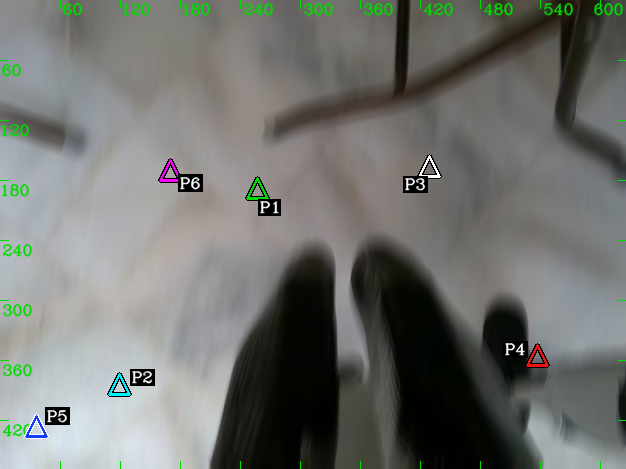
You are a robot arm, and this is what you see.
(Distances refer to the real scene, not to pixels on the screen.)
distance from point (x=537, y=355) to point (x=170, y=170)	27.5 inches.
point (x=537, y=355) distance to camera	26.1 inches.
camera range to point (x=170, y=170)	27.1 inches.
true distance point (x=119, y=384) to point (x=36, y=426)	5.7 inches.
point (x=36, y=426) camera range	25.2 inches.
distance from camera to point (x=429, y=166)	27.6 inches.
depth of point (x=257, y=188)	27.1 inches.
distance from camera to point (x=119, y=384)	25.6 inches.
